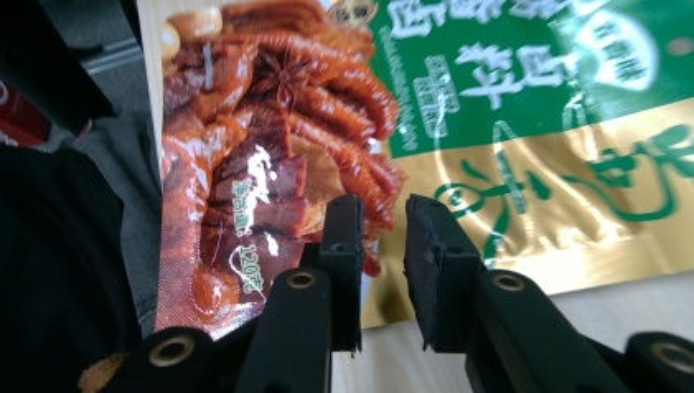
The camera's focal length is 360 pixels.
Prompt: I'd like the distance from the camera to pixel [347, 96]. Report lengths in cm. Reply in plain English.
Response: Measured from the camera, pixel [347, 96] is 14.8 centimeters away.

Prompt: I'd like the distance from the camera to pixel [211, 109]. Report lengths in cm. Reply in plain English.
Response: Measured from the camera, pixel [211, 109] is 15.6 centimeters away.

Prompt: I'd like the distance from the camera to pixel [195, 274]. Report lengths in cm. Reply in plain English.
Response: Measured from the camera, pixel [195, 274] is 13.5 centimeters away.

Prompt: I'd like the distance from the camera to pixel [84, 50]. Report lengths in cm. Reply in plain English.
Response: Measured from the camera, pixel [84, 50] is 105.9 centimeters away.

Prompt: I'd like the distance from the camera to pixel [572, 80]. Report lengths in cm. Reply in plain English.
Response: Measured from the camera, pixel [572, 80] is 14.4 centimeters away.

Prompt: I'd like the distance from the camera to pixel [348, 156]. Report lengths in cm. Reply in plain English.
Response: Measured from the camera, pixel [348, 156] is 13.9 centimeters away.

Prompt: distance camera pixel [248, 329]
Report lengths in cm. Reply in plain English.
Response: Pixel [248, 329] lies at roughly 6.3 centimeters from the camera.

